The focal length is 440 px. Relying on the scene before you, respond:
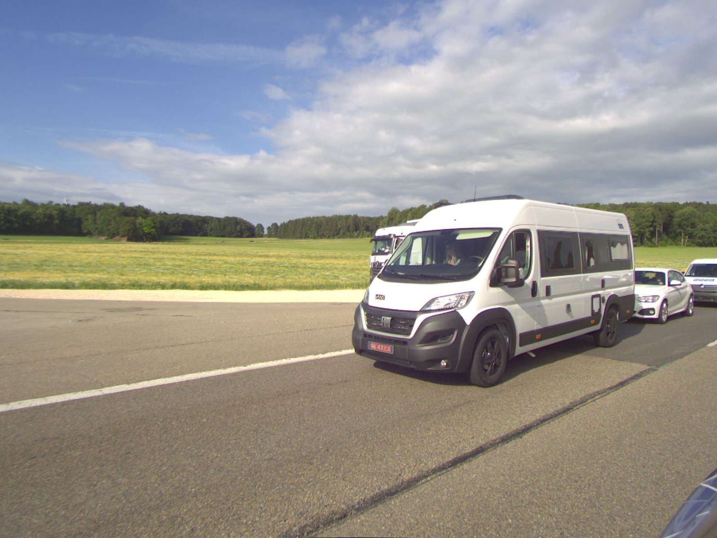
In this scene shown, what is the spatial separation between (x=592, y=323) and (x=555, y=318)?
136cm

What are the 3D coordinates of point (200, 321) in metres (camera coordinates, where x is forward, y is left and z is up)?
(11.32, 4.03, -1.28)

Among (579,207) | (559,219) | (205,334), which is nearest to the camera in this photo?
(559,219)

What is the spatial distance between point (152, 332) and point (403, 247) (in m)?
5.88

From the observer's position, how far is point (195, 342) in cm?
829

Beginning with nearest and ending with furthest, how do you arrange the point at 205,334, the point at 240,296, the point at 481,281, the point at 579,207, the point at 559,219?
the point at 481,281, the point at 559,219, the point at 579,207, the point at 205,334, the point at 240,296

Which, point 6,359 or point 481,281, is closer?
point 481,281

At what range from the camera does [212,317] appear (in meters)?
12.1

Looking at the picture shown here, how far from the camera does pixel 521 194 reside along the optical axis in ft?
23.0

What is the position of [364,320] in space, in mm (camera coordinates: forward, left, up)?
(6047, -91, -670)

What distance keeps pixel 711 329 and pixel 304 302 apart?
39.2ft

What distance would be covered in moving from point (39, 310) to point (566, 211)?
15.0m

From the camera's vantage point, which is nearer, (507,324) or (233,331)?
(507,324)

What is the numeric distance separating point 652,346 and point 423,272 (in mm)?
5161

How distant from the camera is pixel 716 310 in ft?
47.4

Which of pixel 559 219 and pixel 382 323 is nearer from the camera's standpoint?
pixel 382 323

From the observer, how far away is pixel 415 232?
7.11 meters

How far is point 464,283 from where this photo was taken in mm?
5475

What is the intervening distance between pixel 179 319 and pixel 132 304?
196 inches

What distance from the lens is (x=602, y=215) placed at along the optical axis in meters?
7.95

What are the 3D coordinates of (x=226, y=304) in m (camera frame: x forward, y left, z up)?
(15.62, 4.65, -1.21)

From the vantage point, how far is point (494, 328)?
218 inches

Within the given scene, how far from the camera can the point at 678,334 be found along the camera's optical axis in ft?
31.1
